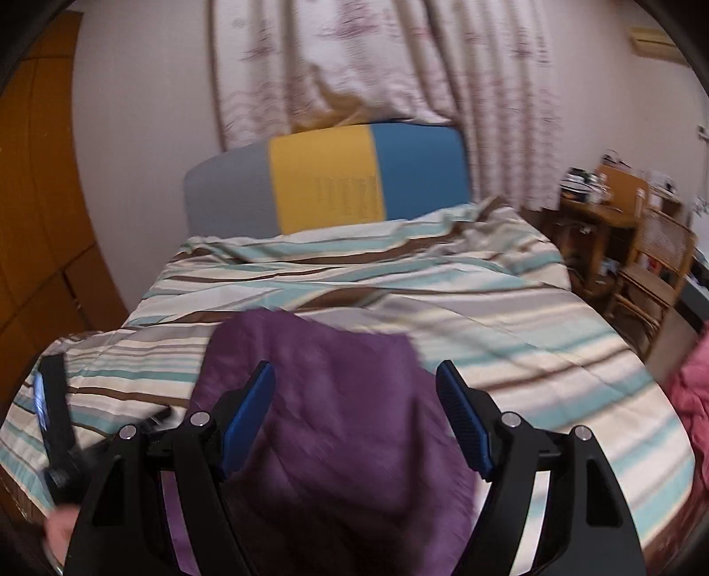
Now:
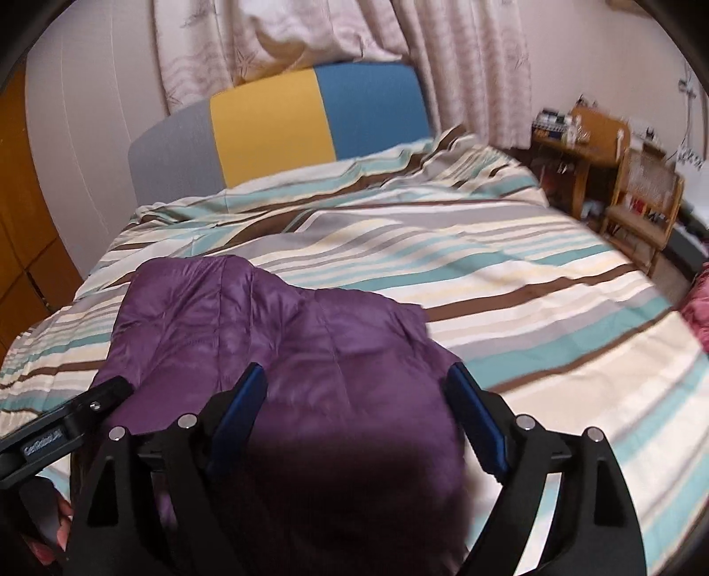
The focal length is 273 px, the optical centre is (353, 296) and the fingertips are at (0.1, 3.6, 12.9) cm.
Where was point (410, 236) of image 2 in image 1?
[462, 326]
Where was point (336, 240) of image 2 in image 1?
[407, 324]
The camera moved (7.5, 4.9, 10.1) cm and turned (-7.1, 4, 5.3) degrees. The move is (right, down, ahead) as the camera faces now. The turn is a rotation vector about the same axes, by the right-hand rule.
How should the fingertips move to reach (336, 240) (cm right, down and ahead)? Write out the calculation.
Same point in image 1: (407, 324)
Lens distortion: small
Corrected for the turn = (407, 324) rotated by (7.1, -4, -5.3) degrees = (388, 286)
Shift in x = 388 - 336 = 52 px
Pixels from centre = 388 - 353 = 35 px
Depth = (focal length * move right - pixels from centre * move ahead) / shift = (273 * 7.5 - 35 * 10.1) / 52 = (2047.5 - 353.5) / 52 = 1694 / 52 = 32.6 cm
Right of the camera = (x - centre x) * depth / focal length = (336 - 353) * 32.6 / 273 = -2.0 cm
Down from the camera = (y - centre y) * depth / focal length = (240 - 296) * 32.6 / 273 = -6.7 cm
From the fingertips = (right, down, depth) - fingertips = (-2.0, -6.7, 32.6) - (0.1, 3.6, 12.9) = (-2.1, -10.3, 19.7) cm
Would closing now pinch that exact spot? no
